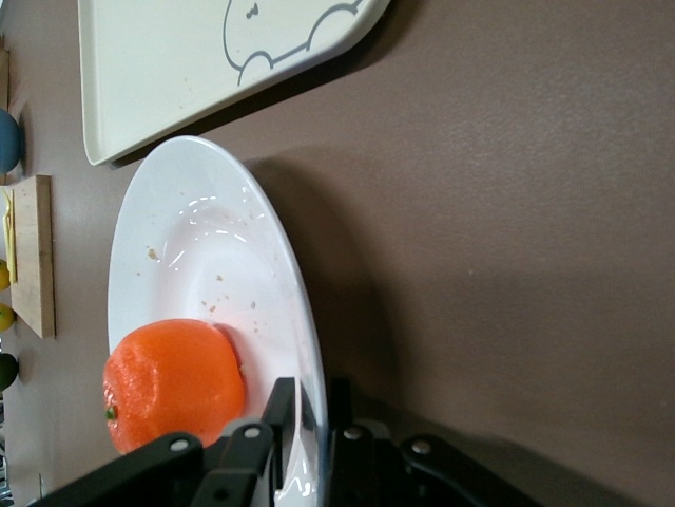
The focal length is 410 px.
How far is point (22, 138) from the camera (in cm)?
73.1
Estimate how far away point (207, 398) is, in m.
0.187
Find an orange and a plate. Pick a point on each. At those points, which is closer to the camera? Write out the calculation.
Orange: pixel (172, 379), depth: about 18.1 cm
Plate: pixel (203, 250), depth: about 23.4 cm
Comparison: 18.1 < 23.4
Closer: orange
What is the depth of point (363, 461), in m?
0.104
